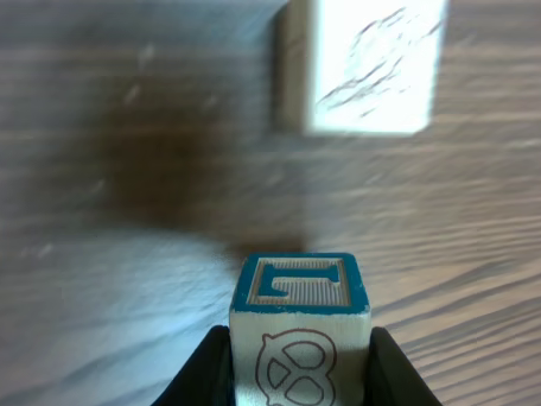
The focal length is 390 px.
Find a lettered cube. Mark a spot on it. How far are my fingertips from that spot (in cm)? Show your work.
Where the fingertips would meet: pixel (284, 351), depth: about 9.5 cm
Lettered cube: pixel (301, 310), depth: about 8.0 cm
Ahead = object depth - fingertip depth = 8.0 - 9.5 = -1.5 cm
Right of the fingertips: about 0.4 cm
Down from the fingertips: about -1.4 cm
Distance = sqrt(ahead^2 + right^2 + down^2) = sqrt((-1.5)^2 + 0.4^2 + (-1.4)^2) = 2.1 cm
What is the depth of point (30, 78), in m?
0.10
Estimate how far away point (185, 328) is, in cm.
12.8
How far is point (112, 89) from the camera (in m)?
0.10
